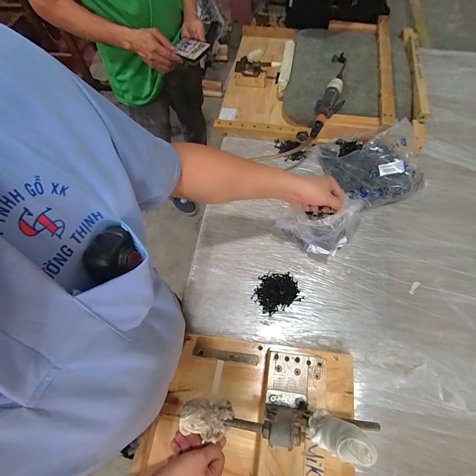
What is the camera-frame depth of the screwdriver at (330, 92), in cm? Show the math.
Edge pixels: (342, 53), (310, 140)
Actual size parallel to the image plane ≈ 27.6 cm
Size in pixels = √((342 − 310)² + (140 − 53)²) = 93 px
Focal length ≈ 260 px
Depth = focal length × actual size / size in pixels = 260 × 27.6 / 93 = 77.2 cm
